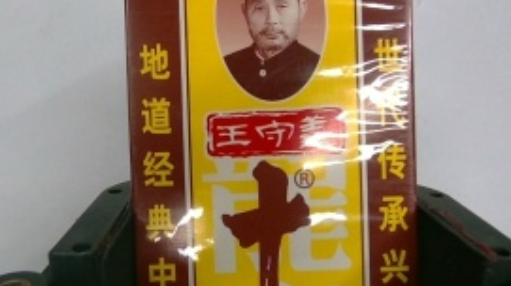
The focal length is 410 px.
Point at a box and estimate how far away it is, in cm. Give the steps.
Pixel: (270, 74)
Edges: (132, 189), (413, 182)
Apparent size = √((413 - 132)² + (189 - 182)²) = 281 px
Actual size ≈ 5.5 cm
Distance from the camera = focal length × actual size / apparent size = 410 × 5.5 / 281 = 8.0 cm
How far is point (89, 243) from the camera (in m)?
0.069
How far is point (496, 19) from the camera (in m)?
0.181
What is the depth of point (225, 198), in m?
0.079
